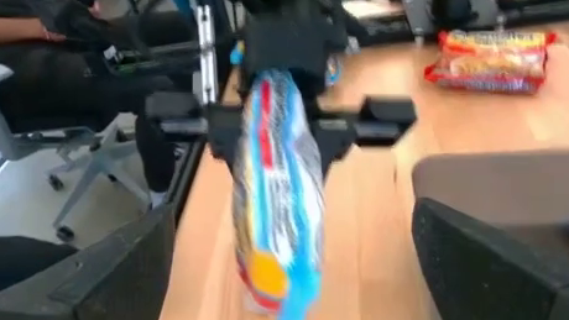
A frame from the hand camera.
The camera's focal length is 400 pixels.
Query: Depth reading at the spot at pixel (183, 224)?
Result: Around 0.435 meters.
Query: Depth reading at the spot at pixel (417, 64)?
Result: Around 0.589 meters.
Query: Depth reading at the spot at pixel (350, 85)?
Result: Around 0.578 meters.
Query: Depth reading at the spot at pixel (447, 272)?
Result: Around 0.094 meters.
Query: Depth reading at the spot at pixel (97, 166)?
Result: Around 1.810 meters.
